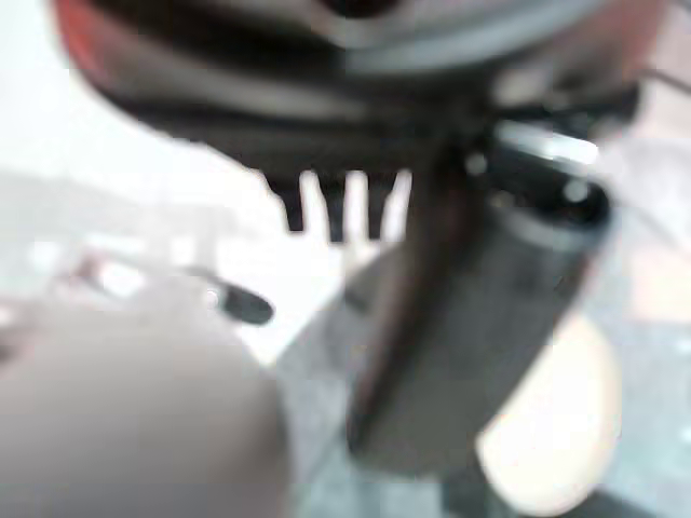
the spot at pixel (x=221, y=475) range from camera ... 4 inches
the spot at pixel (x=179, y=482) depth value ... 4 inches
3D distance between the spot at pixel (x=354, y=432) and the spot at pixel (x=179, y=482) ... 2 inches
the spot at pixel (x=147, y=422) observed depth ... 4 inches
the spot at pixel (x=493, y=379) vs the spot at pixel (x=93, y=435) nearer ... the spot at pixel (x=493, y=379)
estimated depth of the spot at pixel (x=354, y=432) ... 4 inches
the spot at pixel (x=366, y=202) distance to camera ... 5 inches
